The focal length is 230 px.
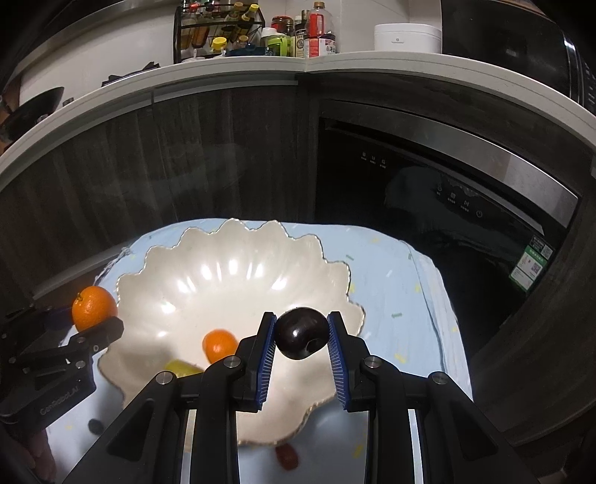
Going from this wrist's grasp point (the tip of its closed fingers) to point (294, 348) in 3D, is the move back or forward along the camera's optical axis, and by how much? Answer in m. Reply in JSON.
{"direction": "back", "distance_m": 0.027}

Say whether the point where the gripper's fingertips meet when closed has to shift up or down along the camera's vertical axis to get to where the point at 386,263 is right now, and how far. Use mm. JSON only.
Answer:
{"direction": "up", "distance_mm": 26}

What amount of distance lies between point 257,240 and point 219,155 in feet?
1.059

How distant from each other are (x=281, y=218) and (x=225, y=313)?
48.5 cm

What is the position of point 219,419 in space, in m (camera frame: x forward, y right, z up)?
(0.047, -0.022, -0.044)

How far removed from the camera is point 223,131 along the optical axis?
462mm

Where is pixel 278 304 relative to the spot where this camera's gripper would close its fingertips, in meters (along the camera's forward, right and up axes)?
(0.152, -0.029, -0.024)

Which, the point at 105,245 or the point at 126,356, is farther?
the point at 105,245

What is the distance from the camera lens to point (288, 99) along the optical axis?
49.1 centimetres

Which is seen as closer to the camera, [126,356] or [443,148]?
[126,356]

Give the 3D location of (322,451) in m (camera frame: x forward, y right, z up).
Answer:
(0.151, 0.020, -0.177)

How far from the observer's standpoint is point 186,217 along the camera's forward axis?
0.541 m

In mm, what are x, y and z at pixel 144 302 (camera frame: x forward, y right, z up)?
(243, -203, -60)

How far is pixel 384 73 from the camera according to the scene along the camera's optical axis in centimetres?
30.3

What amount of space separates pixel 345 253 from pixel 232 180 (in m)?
0.369

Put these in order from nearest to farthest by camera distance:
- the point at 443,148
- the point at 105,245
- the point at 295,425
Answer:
the point at 295,425 < the point at 443,148 < the point at 105,245

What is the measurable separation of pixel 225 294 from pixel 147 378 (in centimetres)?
15.4

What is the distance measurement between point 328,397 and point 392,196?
0.405 meters

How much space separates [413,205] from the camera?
396 mm

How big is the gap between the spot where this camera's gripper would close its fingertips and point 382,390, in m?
0.075

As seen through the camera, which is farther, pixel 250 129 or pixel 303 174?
pixel 303 174

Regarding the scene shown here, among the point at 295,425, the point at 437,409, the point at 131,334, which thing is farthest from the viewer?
the point at 131,334

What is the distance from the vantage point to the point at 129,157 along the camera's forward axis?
1.206 feet

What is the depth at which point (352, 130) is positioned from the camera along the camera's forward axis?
45.0cm

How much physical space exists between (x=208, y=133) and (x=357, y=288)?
462 mm

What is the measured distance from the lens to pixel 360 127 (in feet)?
1.398

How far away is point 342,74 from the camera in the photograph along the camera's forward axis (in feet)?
1.275
